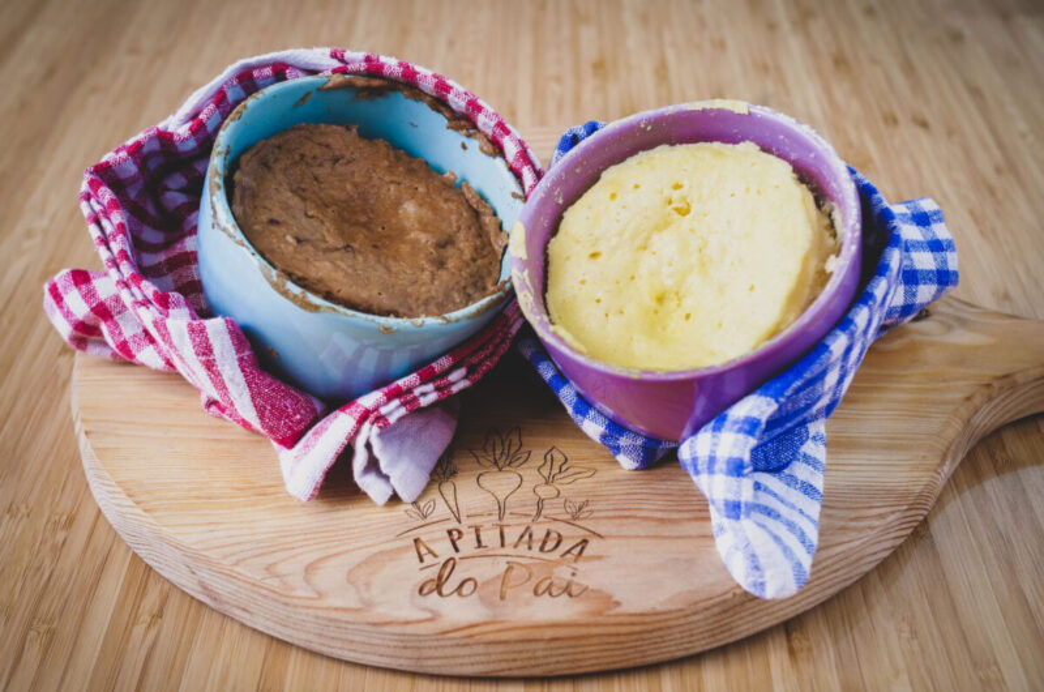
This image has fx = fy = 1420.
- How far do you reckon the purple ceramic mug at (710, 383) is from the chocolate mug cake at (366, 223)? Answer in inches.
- 5.0in
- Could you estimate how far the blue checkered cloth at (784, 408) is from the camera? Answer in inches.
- 16.0in
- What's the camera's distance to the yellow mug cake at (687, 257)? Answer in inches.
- 16.6in
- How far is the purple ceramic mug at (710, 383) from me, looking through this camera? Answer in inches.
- 15.7in
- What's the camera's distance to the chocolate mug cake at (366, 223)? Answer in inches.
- 17.8in
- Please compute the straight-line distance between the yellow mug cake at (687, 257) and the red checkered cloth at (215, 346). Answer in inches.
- 5.6in
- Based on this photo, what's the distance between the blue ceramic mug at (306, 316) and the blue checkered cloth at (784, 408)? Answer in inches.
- 5.5in
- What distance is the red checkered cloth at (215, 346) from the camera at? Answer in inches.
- 16.7in
